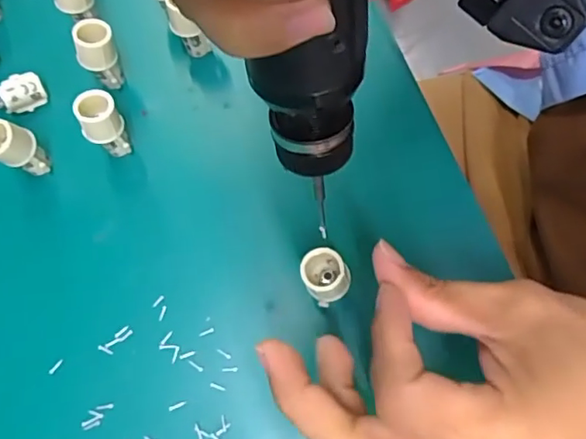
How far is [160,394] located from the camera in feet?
0.88

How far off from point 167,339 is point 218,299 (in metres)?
0.03

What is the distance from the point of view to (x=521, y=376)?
6.81 inches

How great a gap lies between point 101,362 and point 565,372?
202 mm

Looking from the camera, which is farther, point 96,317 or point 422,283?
point 96,317

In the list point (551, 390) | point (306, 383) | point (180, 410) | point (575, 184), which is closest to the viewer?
point (551, 390)

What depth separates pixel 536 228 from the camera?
405 millimetres

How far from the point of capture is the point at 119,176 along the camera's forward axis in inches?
11.94

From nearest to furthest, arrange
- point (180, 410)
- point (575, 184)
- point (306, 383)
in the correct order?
point (306, 383)
point (180, 410)
point (575, 184)

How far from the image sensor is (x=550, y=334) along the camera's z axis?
0.18m

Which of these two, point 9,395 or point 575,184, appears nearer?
point 9,395

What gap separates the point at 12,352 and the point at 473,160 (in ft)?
1.22

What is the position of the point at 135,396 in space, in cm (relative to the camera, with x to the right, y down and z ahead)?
(-7.3, 8.2, 26.7)

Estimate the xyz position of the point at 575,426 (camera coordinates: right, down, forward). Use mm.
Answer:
(84, 61, 168)

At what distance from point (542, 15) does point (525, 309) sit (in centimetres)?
10.4

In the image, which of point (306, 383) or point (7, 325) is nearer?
point (306, 383)

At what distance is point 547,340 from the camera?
17.9 centimetres

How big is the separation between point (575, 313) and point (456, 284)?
0.04 m

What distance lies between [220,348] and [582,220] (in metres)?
0.24

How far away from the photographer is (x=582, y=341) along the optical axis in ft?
0.59

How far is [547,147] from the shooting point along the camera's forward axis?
37.9 cm

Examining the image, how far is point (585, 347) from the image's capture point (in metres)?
0.18

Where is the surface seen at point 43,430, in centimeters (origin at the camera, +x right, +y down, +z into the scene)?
(-11.3, 9.6, 26.5)
